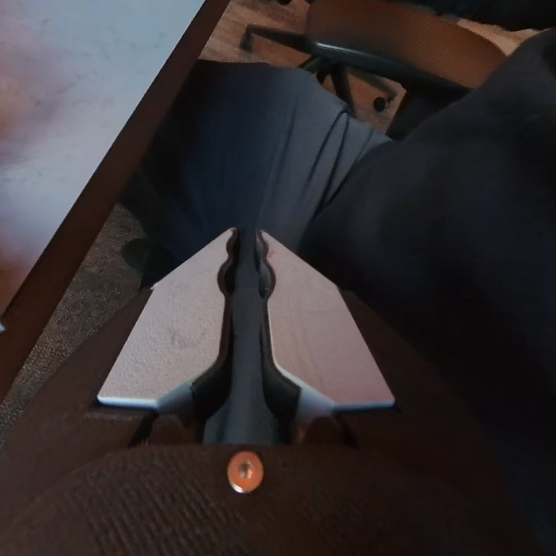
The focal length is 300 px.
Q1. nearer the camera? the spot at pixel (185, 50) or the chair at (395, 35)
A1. the spot at pixel (185, 50)

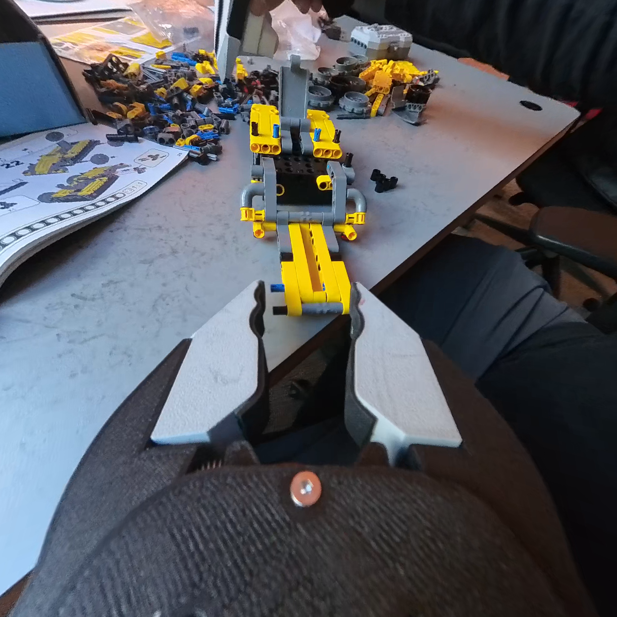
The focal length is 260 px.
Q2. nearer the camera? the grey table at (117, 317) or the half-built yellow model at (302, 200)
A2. the grey table

